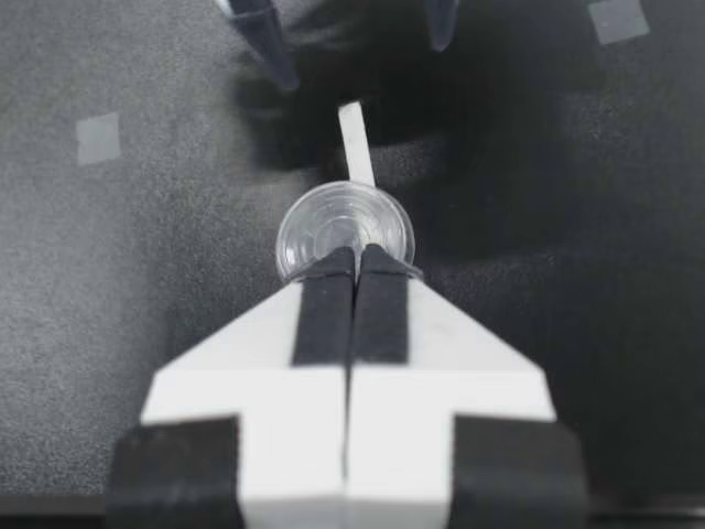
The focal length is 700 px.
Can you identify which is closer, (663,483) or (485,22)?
(663,483)

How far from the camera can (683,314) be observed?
0.796ft

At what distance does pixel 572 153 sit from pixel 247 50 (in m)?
0.142

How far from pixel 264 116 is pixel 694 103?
0.167 m

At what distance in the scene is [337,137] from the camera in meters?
0.283

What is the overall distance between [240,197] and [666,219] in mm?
161

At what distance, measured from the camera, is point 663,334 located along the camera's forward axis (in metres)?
0.242

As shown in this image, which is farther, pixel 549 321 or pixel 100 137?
pixel 100 137

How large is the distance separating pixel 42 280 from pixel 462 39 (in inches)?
7.79

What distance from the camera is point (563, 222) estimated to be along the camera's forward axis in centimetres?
25.8

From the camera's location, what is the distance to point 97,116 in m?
0.305

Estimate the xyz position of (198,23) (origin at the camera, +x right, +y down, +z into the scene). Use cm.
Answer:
(-6.6, -11.1, 30.9)

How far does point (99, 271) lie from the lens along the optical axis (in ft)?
0.933

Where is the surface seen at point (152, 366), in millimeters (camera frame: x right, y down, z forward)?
(-76, 35, 270)

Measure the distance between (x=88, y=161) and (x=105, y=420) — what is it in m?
0.110

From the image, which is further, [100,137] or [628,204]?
[100,137]

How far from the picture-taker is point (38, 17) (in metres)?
0.325

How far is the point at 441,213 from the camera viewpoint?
0.267m

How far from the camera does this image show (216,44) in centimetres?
30.4

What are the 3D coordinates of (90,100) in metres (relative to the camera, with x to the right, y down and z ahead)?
(-0.113, -0.076, 0.308)

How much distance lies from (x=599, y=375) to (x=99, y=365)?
18.6cm
